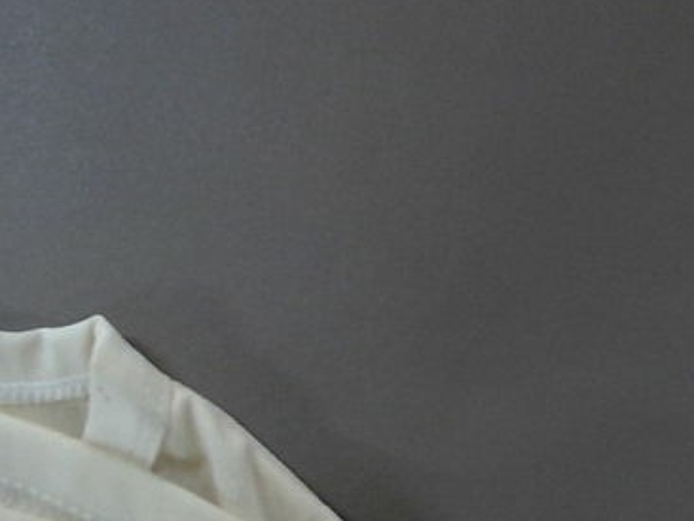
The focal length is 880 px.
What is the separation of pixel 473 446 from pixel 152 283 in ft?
0.257

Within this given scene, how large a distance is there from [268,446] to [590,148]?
0.309ft

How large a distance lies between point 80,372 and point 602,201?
118 mm

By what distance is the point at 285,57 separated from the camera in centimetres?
20.2

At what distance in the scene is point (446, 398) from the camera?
0.186m

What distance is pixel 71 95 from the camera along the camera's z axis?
0.203 metres

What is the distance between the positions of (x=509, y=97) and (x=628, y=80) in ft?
0.083

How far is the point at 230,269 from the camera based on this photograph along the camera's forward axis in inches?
7.63

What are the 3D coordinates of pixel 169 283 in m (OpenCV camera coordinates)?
(-0.040, 0.005, 0.194)

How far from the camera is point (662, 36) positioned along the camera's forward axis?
197 mm

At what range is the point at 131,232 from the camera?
0.644 feet

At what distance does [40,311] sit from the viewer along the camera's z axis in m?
0.194

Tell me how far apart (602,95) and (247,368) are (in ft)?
0.317

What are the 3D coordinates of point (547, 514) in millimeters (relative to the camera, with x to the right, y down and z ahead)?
(41, 52, 181)

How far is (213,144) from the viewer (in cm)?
19.9

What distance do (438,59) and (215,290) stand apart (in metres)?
0.071

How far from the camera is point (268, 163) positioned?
0.648 feet

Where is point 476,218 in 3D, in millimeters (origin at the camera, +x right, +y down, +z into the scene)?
(28, -9, 193)
